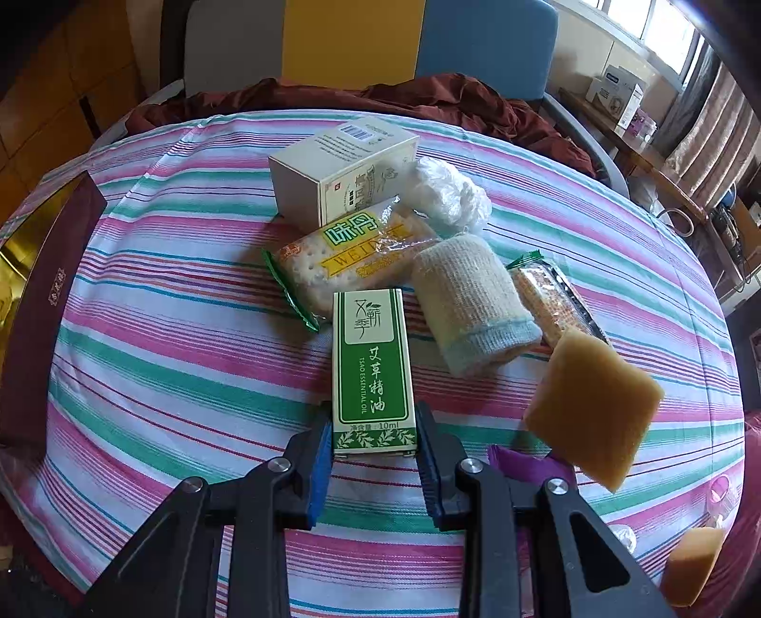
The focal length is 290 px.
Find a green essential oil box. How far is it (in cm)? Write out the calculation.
Pixel: (371, 362)
Endpoints: (332, 372), (410, 370)
Size in the image = √((410 − 332)² + (372 − 370)²) = 78 px
Real size ≈ 3.0 cm
Distance = focal length × real size / size in the image = 290 × 3.0 / 78 = 11.2 cm
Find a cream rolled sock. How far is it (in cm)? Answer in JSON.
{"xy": [471, 304], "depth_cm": 12.7}
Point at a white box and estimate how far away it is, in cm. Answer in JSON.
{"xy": [343, 170], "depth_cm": 14.6}
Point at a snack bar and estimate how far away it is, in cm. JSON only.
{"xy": [552, 294], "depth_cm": 15.8}
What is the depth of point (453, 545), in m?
0.11
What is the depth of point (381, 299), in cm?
12.9
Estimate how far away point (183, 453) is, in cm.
11.7
